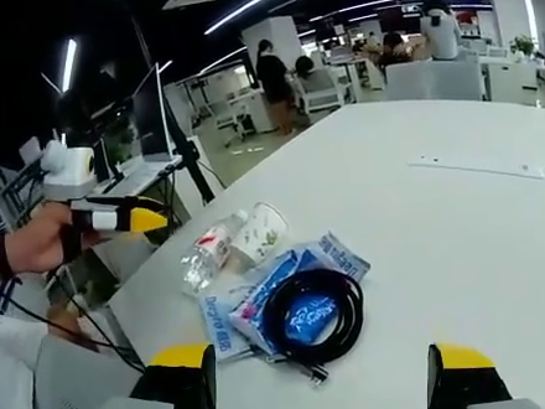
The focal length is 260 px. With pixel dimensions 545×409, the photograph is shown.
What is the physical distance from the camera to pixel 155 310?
1.287ft

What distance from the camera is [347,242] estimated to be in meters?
0.36

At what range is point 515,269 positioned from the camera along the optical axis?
0.20 meters

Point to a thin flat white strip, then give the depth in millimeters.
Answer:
(476, 164), 397 millimeters

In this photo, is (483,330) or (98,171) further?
(98,171)

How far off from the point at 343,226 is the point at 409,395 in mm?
273

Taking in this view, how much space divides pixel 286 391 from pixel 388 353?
0.351ft

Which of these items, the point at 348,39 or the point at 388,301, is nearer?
the point at 388,301

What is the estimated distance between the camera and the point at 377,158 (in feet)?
1.83

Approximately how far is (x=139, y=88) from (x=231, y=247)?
63.3 centimetres

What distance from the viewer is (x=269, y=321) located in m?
0.26

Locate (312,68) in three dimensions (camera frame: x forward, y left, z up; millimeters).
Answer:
(2595, -387, 1512)

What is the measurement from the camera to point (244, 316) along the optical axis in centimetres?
28.0

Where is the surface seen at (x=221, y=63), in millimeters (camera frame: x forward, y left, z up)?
(4604, 1106, 2790)

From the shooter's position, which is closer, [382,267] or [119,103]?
[382,267]

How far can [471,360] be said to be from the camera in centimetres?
6.4

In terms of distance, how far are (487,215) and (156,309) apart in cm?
55.0

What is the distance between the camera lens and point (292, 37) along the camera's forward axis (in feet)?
13.29
